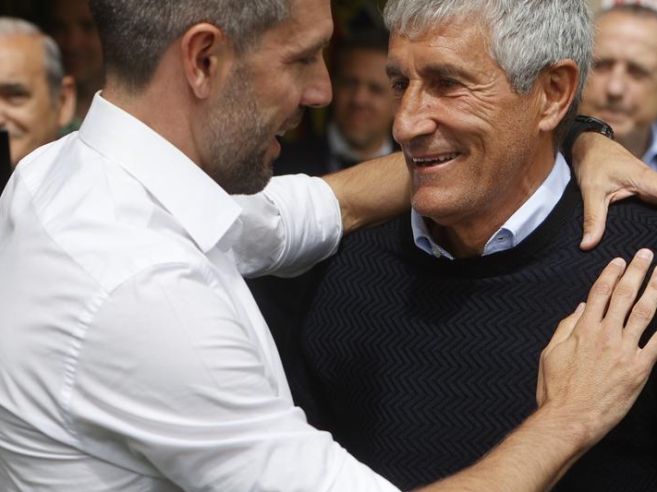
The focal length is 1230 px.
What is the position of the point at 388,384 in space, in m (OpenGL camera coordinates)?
(0.09, -0.20, -1.78)

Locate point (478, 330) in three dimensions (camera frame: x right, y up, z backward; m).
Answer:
(0.21, -0.12, -1.72)

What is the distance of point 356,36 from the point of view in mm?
4605

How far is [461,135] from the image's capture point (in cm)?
171

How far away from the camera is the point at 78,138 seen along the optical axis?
57.2 inches

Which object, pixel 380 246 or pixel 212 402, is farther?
pixel 380 246

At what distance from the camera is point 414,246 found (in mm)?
1855

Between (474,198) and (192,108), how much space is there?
18.8 inches

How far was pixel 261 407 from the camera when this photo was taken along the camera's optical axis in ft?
4.23

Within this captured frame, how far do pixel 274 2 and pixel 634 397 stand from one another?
0.65 metres

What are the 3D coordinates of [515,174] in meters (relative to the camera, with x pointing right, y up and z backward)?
(0.27, 0.10, -1.74)

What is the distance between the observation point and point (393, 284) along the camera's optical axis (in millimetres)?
1847

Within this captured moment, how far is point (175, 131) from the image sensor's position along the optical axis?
1.42 metres

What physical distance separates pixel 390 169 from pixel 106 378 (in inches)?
32.5

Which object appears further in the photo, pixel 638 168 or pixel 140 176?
pixel 638 168

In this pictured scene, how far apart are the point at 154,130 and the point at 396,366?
56 centimetres

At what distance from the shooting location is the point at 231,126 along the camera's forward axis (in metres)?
1.43

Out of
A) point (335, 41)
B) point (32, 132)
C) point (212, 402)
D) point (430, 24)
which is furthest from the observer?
point (335, 41)

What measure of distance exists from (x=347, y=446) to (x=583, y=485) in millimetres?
376

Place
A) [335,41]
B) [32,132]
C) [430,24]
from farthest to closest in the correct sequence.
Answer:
[335,41], [32,132], [430,24]

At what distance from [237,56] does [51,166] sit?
0.25m

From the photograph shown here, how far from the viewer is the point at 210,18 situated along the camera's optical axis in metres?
1.39
